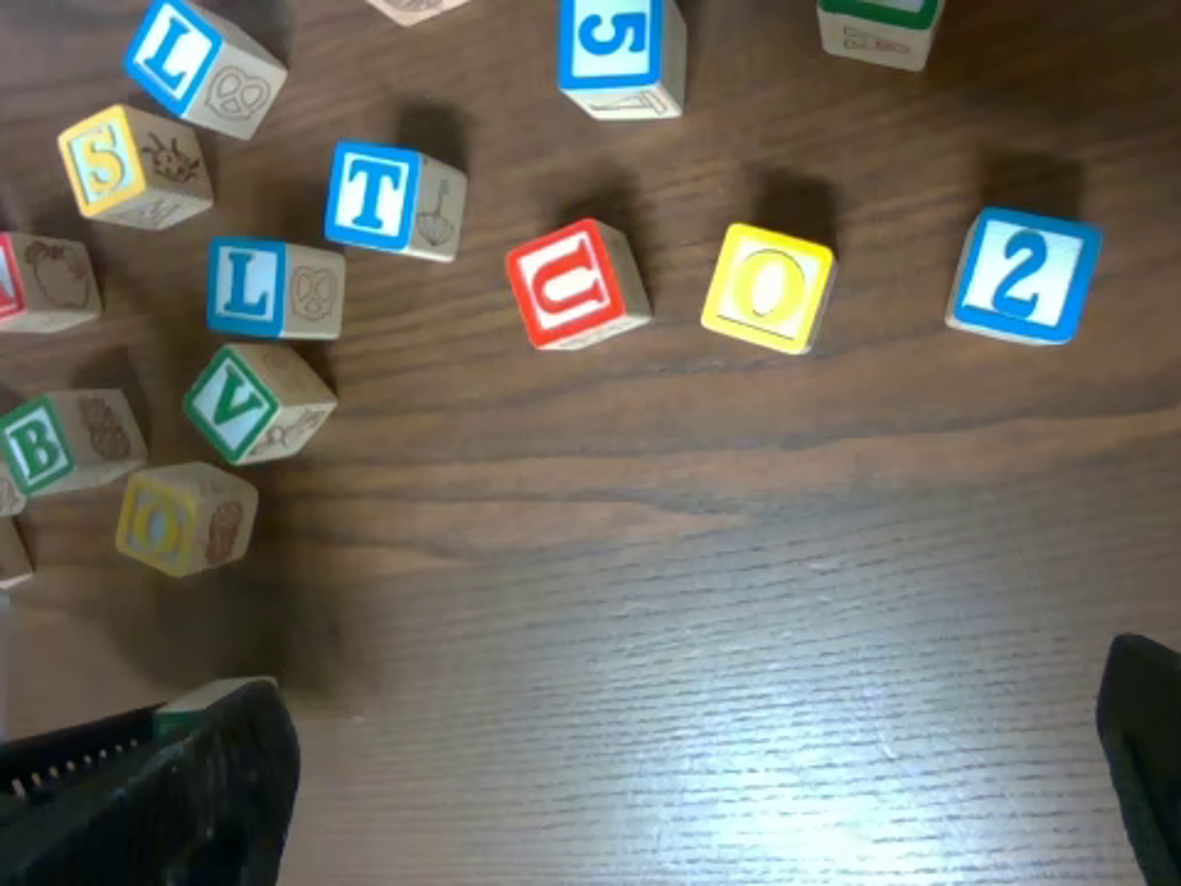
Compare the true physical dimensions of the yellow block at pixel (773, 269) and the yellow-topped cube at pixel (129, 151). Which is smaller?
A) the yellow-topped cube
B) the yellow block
B

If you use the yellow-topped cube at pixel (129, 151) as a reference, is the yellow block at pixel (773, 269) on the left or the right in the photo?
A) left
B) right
B

